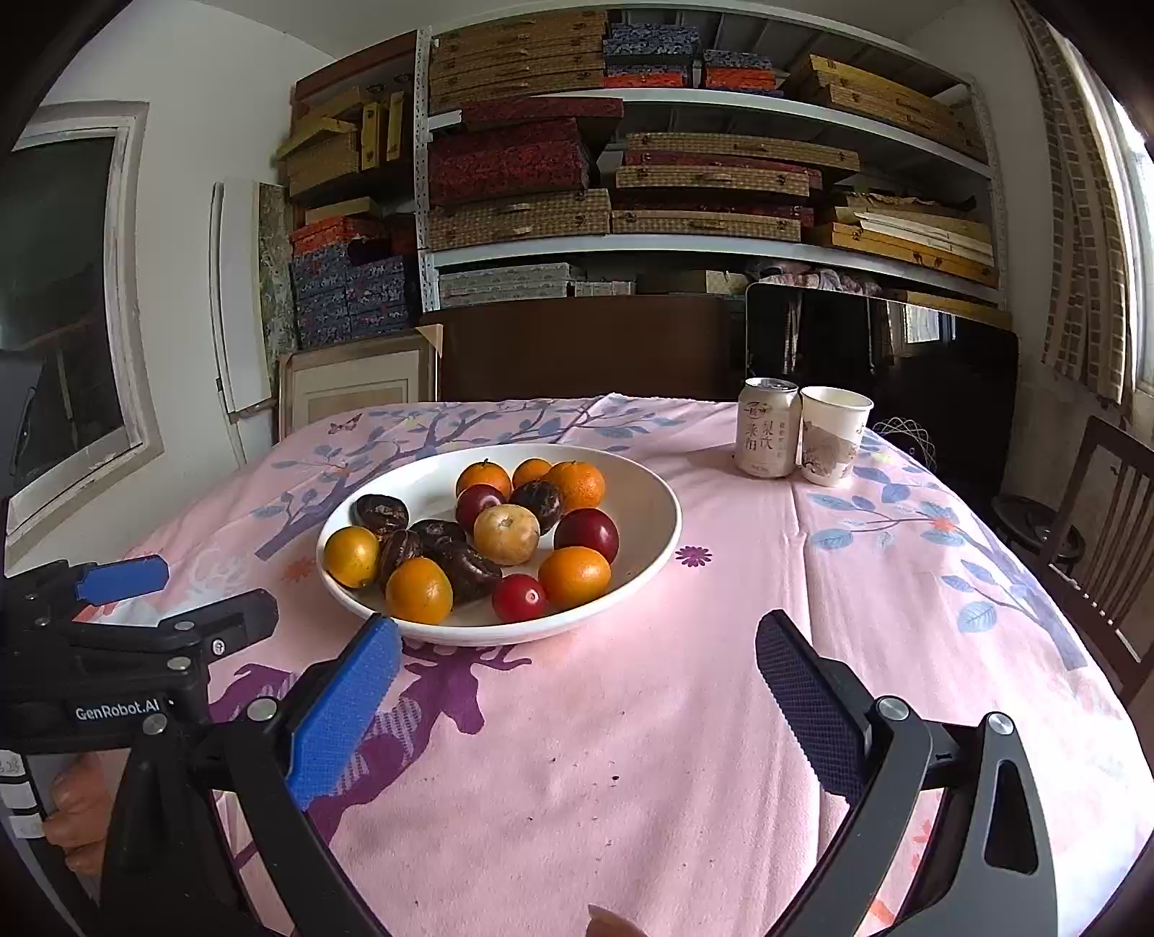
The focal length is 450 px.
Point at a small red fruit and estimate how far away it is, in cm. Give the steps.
Position in the image: (474, 499)
Endpoints: (457, 522), (493, 487)
Size in pixels = √((493 - 457)² + (522 - 487)²) = 50 px
True size ≈ 3.6 cm
Depth = focal length × true size / size in pixels = 450 × 3.6 / 50 = 32.4 cm
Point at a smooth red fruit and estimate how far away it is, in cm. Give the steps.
Position in the image: (591, 528)
Endpoints: (558, 524), (619, 539)
Size in pixels = √((619 - 558)² + (539 - 524)²) = 63 px
True size ≈ 3.8 cm
Depth = focal length × true size / size in pixels = 450 × 3.8 / 63 = 27.1 cm
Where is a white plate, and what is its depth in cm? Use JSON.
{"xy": [642, 505], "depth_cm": 33.6}
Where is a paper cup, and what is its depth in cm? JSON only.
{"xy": [835, 414], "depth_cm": 34.6}
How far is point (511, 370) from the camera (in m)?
1.24
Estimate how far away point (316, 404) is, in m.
1.27
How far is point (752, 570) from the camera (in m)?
0.28
